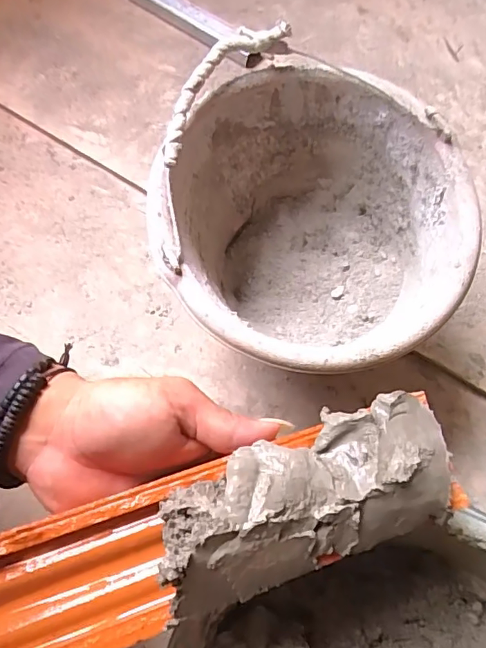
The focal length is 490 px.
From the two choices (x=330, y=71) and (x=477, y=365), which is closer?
(x=330, y=71)

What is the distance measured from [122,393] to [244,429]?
0.06m

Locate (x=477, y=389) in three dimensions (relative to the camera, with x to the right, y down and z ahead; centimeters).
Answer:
(23.4, 6.5, 48.7)

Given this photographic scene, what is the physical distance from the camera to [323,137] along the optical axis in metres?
0.45

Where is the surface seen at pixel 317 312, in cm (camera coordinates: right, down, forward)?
(7.3, -1.1, 47.7)

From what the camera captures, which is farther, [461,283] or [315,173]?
[315,173]

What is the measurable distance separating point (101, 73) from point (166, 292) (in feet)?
1.10

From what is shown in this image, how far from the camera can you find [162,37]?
0.71 meters

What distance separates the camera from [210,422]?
0.793 feet

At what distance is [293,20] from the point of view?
732mm

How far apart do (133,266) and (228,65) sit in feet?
0.77

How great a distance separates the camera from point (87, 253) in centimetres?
55.4

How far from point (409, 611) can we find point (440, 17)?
31.80 inches

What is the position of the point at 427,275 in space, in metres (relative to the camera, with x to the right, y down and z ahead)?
(0.147, -0.039, 0.390)

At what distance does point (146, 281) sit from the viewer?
1.769 ft

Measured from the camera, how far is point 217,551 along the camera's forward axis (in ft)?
0.67

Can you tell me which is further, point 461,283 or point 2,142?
point 2,142

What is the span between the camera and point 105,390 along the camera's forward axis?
0.772ft

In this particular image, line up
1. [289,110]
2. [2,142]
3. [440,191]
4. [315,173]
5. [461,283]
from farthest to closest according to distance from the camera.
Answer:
[2,142]
[315,173]
[289,110]
[440,191]
[461,283]

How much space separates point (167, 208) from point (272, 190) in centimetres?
16.8

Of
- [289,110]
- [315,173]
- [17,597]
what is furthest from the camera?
[315,173]

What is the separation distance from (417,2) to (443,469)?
77.9 centimetres

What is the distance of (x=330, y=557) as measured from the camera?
0.23m
